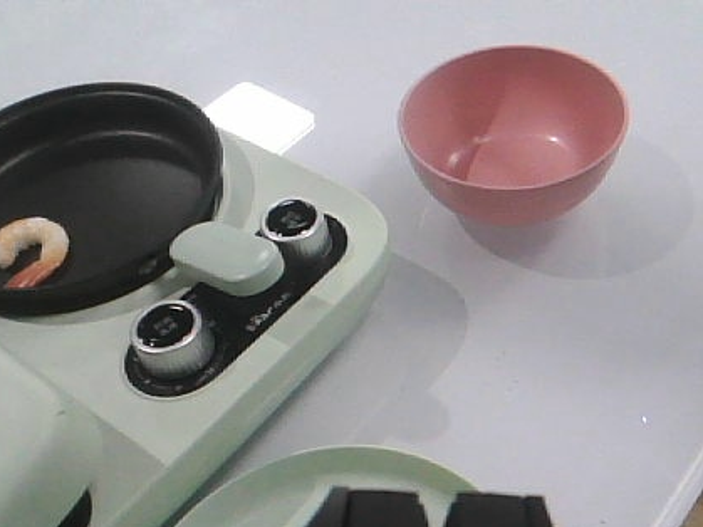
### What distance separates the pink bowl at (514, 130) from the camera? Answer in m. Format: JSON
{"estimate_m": 0.546}

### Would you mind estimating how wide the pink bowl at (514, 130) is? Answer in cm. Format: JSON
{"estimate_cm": 12.9}

